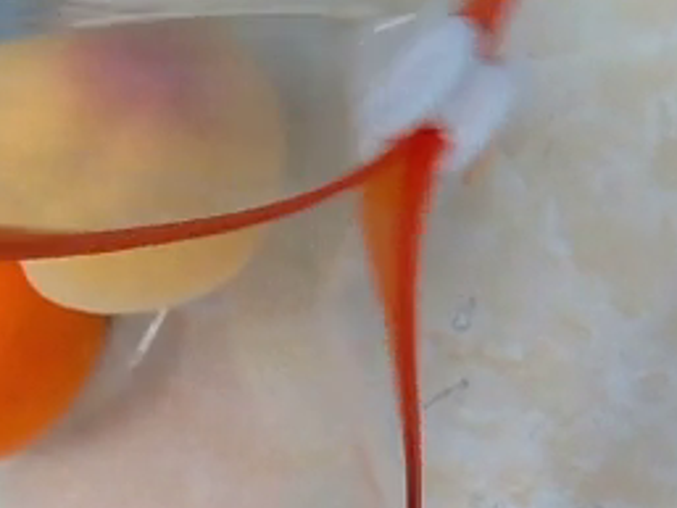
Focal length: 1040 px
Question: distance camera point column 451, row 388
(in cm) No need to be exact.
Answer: Roughly 30 centimetres.

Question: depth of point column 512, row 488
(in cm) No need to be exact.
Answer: Roughly 29 centimetres.

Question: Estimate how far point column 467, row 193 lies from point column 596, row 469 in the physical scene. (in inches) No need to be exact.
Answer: Roughly 3 inches.

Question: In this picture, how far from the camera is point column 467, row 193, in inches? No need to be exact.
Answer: Roughly 12 inches.

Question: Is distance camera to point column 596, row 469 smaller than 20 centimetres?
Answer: No.

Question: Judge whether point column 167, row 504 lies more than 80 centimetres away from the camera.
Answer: No.

